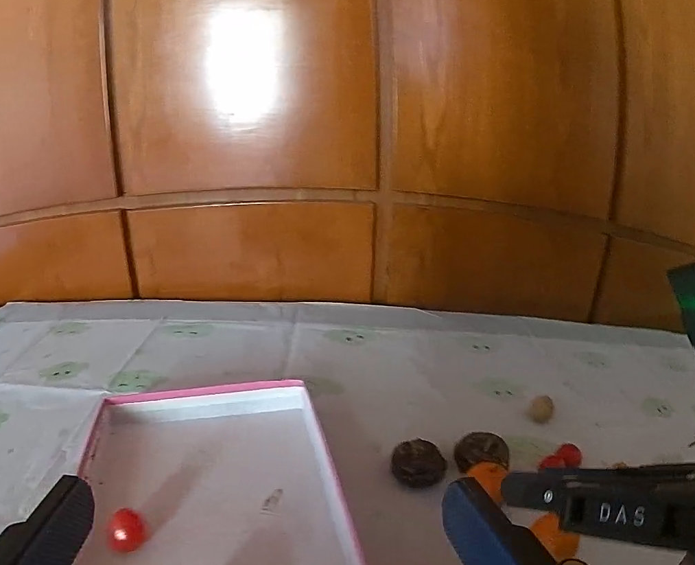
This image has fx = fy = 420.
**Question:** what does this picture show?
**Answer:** it shows a gripper over a covered table with a pink-rimmed white tray and a bunch of small round produce-like items beside it.

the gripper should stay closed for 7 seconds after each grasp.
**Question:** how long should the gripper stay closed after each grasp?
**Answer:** it should stay closed for 7 seconds.

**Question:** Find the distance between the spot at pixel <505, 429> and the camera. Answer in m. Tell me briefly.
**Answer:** Estimated at 0.376 metres.

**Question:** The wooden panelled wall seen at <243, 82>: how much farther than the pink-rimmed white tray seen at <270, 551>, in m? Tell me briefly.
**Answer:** Around 0.288 metres deeper.

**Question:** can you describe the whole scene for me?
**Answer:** a robot gripper is over a table covered with a pale cloth that has green printed patches on it. there's a white tray with a pink rim holding a small red tomato-like item, and to the right are some dark round things, orange fruit and more small red items. behind the table is a shiny wooden panelled wall.

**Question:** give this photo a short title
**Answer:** gripper over tray and produce

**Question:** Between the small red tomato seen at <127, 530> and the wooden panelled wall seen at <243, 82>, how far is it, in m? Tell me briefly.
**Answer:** Looks like 0.532 metres.

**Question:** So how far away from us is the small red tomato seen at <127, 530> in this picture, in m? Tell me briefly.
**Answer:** It's 0.208 metres away.

